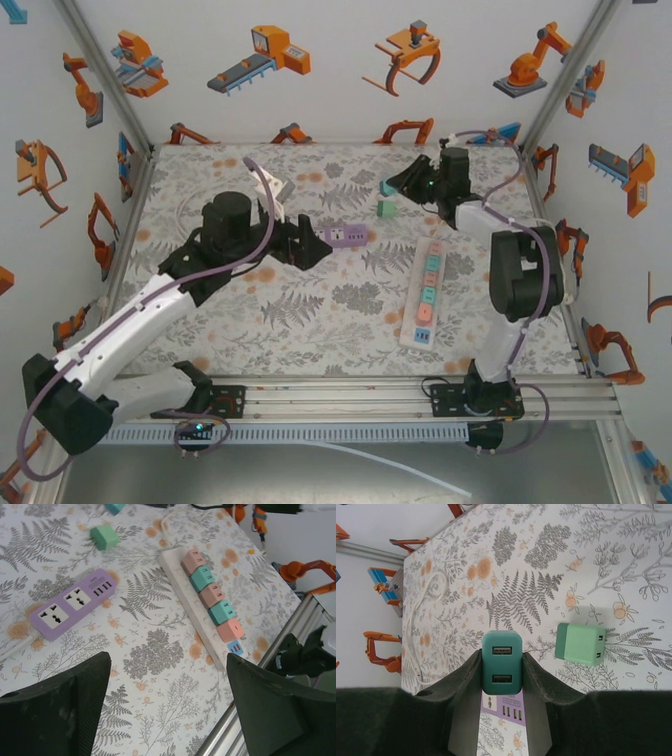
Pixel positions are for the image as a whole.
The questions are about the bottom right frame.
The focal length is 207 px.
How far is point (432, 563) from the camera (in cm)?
55.2
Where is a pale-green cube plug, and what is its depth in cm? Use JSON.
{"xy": [580, 643], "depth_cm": 21.2}
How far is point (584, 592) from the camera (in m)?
0.238
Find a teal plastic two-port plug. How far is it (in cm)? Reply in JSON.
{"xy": [502, 672], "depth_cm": 13.0}
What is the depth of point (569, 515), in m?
0.253
